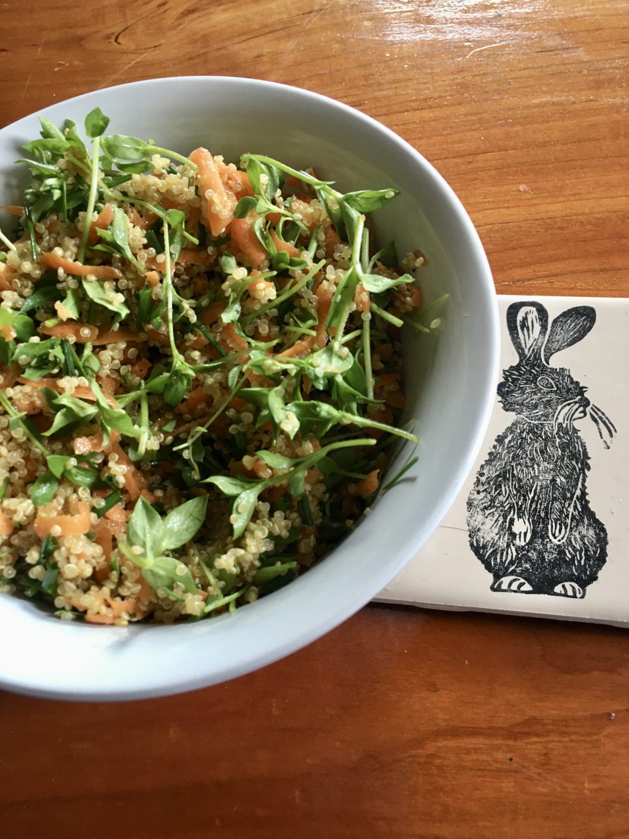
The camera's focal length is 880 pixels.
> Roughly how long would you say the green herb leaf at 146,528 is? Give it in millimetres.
19
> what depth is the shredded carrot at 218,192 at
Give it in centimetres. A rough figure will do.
28
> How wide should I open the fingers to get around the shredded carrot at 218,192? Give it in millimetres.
9
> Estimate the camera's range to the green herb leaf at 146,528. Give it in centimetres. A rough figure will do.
26
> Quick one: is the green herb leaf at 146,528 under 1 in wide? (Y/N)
Y
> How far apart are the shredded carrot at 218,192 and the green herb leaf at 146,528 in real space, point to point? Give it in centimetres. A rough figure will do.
11
